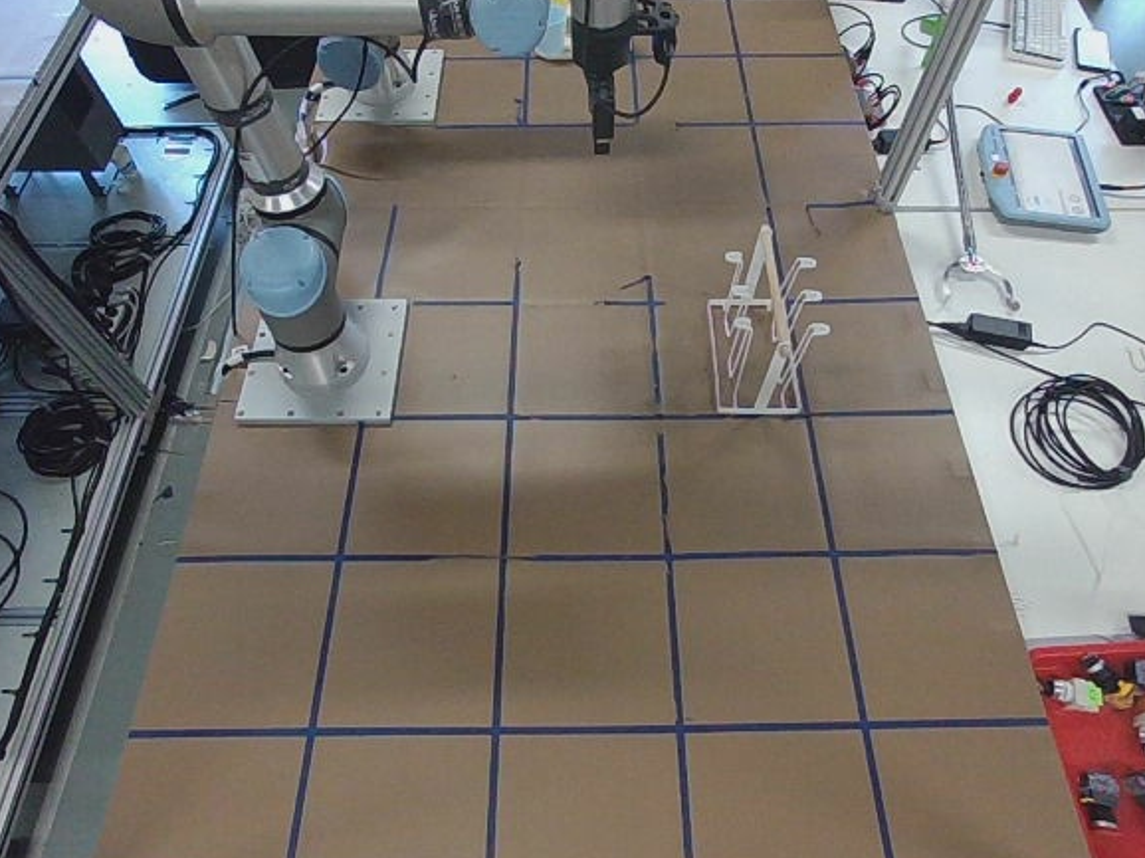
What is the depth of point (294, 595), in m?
1.033
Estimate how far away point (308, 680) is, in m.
0.977
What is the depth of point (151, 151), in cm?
247.7
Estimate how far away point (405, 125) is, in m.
1.534
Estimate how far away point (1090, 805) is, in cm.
93.8
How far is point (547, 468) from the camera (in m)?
1.134
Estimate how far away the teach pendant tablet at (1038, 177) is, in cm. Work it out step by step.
Endpoints: (981, 171), (1096, 183)
Physical size ≈ 23.3 cm
Apparent size = sqrt((1096 - 981)^2 + (183 - 171)^2) = 116 px
Focal length ≈ 730 px
Depth = focal length * physical size / apparent size = 730 * 23.3 / 116 = 146.6 cm
